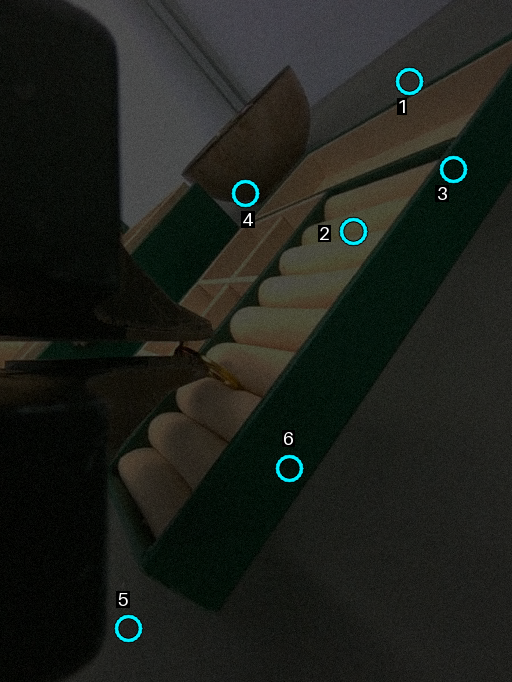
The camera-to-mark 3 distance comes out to 13 cm.
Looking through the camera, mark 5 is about 13 cm away.
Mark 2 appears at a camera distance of 16 cm.
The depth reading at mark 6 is 11 cm.
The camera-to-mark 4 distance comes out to 40 cm.
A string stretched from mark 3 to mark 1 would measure 24 cm.
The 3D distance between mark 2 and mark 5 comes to 14 cm.
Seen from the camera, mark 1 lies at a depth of 33 cm.
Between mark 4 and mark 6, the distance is 33 cm.
